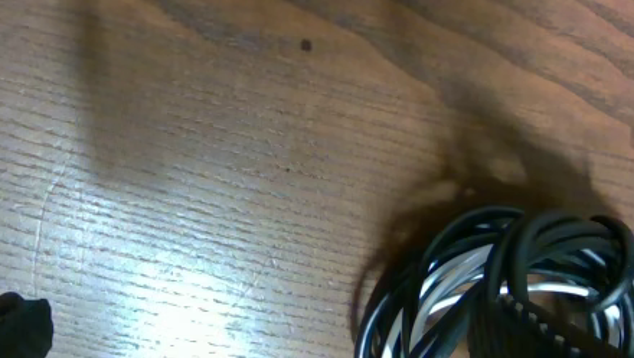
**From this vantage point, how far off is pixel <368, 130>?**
The camera is 0.162m from pixel <368, 130>.

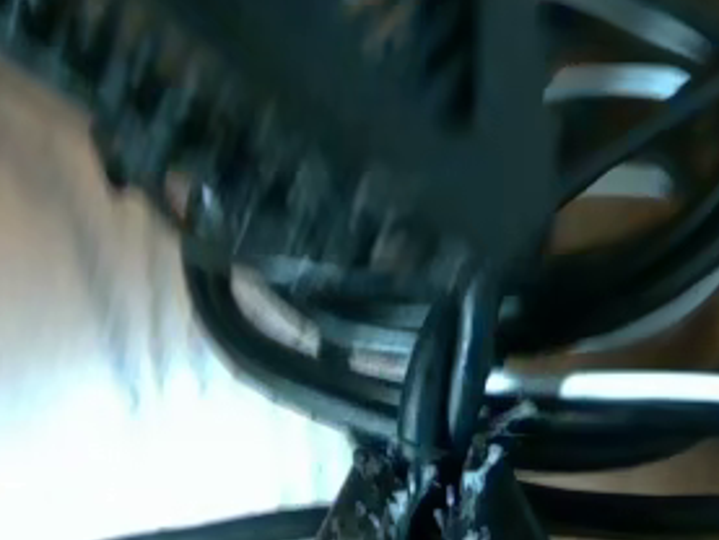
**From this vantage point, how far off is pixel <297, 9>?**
The camera is 0.071m from pixel <297, 9>.

